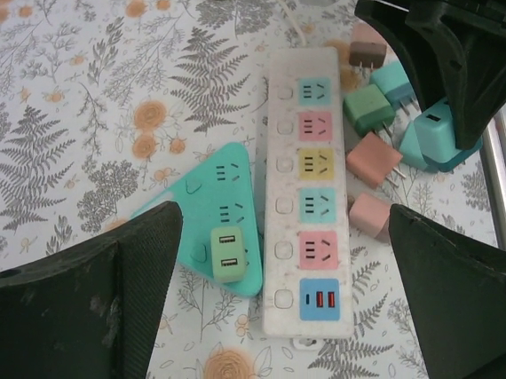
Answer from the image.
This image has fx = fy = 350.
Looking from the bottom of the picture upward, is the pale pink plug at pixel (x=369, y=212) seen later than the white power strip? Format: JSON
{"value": "yes"}
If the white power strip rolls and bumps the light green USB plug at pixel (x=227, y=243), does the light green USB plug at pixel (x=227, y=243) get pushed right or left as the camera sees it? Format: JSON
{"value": "left"}
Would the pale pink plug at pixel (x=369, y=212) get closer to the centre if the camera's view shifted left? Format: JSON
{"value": "no"}
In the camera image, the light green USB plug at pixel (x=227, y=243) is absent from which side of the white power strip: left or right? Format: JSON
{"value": "right"}
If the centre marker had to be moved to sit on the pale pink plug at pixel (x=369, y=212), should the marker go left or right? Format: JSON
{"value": "right"}
